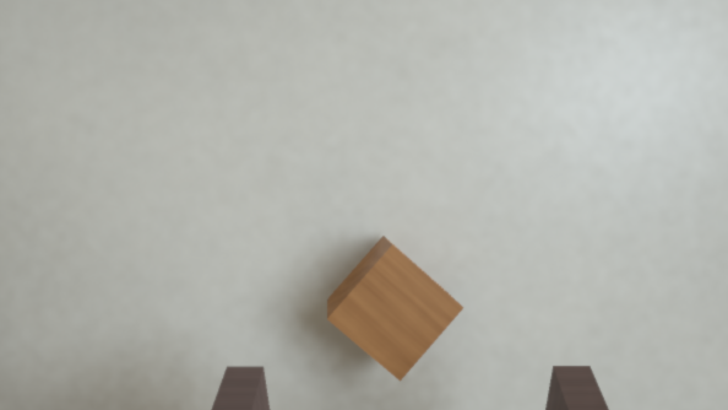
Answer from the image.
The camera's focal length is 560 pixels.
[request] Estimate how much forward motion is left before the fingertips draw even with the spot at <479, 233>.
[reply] 5.5 cm
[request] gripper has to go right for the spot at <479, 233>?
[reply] Yes
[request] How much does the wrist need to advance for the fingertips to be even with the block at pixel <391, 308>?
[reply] 2.2 cm
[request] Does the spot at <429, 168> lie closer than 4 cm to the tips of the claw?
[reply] No
